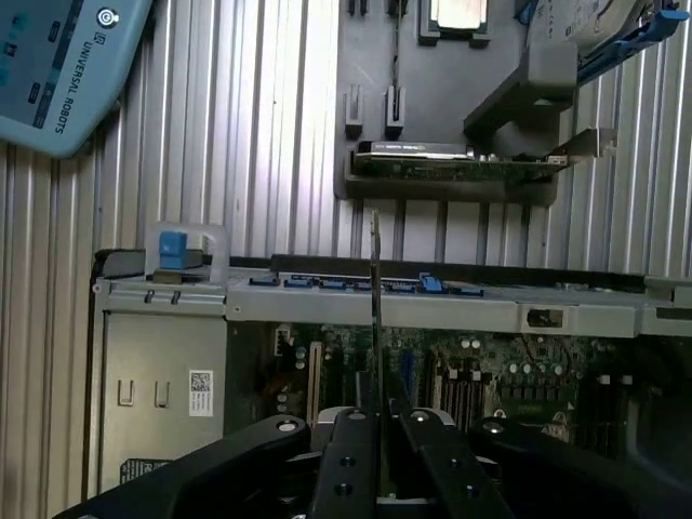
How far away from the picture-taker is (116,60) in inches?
13.92

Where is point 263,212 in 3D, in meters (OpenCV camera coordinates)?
(-0.075, -0.048, 0.393)

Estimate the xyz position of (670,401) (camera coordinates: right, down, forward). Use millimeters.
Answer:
(267, 112, 345)

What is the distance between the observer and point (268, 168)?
1.287 ft

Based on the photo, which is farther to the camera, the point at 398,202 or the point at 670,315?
the point at 398,202

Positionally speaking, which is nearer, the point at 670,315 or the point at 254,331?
the point at 670,315

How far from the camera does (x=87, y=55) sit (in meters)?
0.354

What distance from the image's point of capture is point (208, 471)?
84 millimetres

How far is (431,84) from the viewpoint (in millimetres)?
386

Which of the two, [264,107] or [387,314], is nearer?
[387,314]

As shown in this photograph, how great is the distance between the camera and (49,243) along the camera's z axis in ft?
1.276

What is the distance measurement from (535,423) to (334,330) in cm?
20.3

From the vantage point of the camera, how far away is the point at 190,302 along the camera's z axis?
226mm

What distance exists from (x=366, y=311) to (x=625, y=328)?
14.4 centimetres

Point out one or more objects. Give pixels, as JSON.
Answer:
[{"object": "ram", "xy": [376, 323]}]

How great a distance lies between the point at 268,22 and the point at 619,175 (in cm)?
36.0

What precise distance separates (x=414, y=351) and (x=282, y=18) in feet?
1.078

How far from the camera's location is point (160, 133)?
38.9cm
